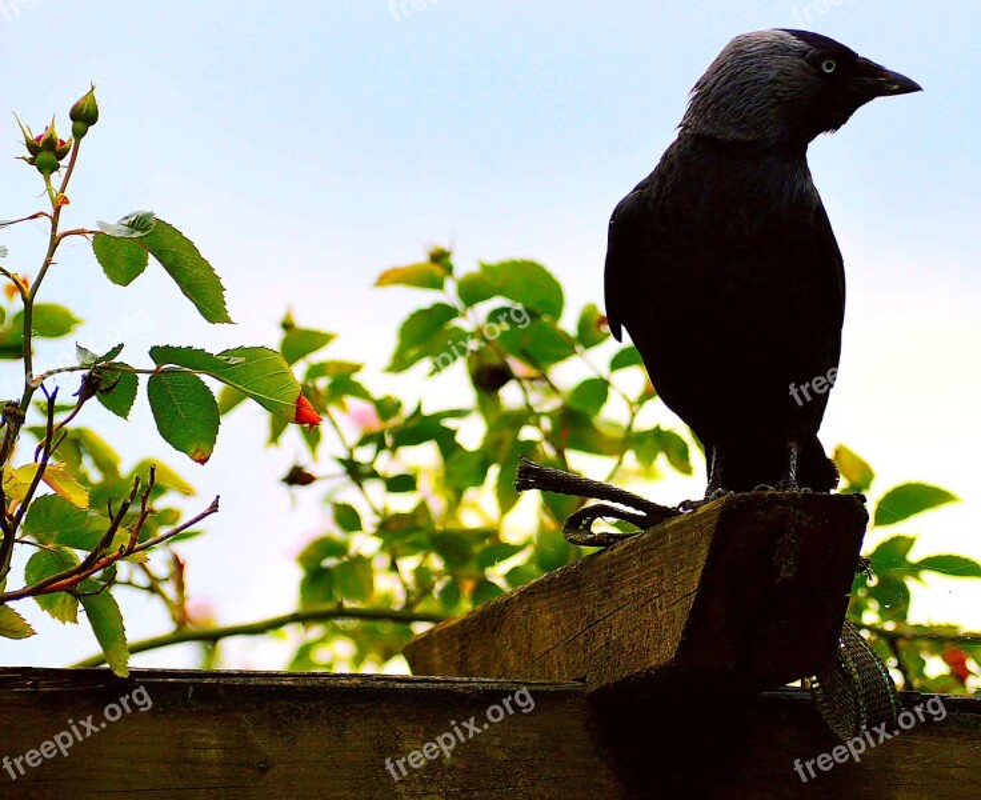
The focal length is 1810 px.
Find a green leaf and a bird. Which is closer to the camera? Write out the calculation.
Green leaf: pixel (241, 374), depth: about 63.2 cm
Bird: pixel (744, 258), depth: about 93.1 cm
Depths: 63.2 < 93.1
Closer to the camera: green leaf
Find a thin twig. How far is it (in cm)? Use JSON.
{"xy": [269, 627], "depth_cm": 98.9}
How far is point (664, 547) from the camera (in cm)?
69.5
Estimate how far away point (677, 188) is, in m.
0.962
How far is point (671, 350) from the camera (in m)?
0.964
